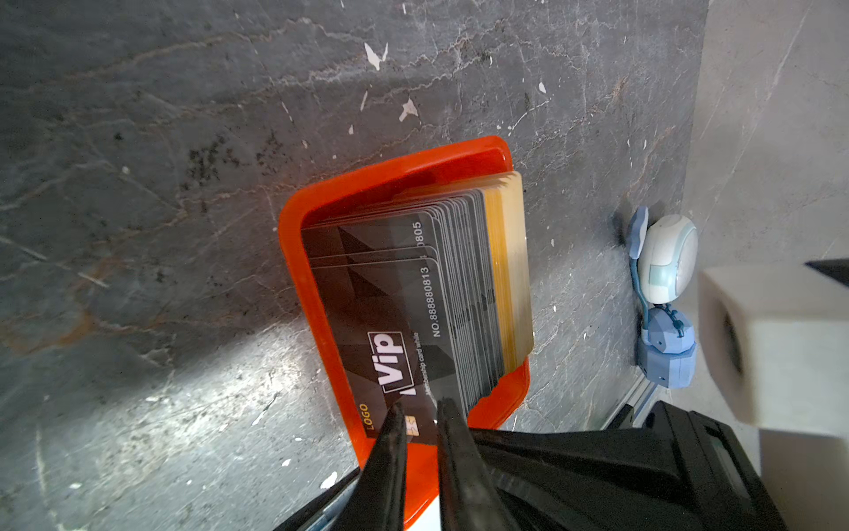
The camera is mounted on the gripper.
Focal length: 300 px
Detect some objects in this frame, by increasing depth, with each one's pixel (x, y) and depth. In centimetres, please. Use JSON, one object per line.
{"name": "black VIP card", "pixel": [422, 251], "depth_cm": 10.3}
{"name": "black VIP card", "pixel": [389, 327], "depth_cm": 11.7}
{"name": "white and blue device", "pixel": [662, 255], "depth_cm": 34.0}

